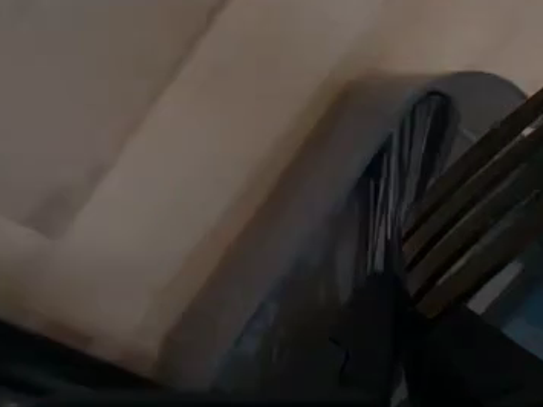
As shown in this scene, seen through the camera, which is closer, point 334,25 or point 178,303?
point 334,25

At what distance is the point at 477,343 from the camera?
0.067 metres

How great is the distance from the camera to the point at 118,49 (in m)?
0.196

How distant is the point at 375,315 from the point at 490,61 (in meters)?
0.180

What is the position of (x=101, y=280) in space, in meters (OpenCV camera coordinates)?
(-0.073, 0.034, 0.231)

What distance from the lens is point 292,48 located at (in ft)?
0.667

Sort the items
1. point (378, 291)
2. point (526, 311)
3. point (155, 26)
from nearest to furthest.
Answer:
point (378, 291), point (155, 26), point (526, 311)

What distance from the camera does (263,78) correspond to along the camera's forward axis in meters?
0.206

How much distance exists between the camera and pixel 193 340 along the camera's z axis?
0.802ft

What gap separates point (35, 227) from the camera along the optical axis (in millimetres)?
219

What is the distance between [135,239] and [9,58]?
0.082m

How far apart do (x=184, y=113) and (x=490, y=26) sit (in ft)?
0.453

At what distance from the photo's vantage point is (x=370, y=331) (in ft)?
0.241

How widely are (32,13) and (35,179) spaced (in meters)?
0.062

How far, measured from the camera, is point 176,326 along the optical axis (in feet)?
0.805

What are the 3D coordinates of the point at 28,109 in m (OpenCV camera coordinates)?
(-0.089, -0.035, 0.201)

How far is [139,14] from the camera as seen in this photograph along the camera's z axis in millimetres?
193

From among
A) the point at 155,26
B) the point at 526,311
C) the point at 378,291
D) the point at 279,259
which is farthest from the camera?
the point at 526,311

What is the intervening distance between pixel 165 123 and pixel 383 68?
0.093 meters

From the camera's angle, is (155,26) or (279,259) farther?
(279,259)

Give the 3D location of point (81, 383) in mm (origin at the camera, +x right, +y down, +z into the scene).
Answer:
(-80, 78, 228)

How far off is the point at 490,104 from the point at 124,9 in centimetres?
15.0

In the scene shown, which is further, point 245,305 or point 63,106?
point 245,305
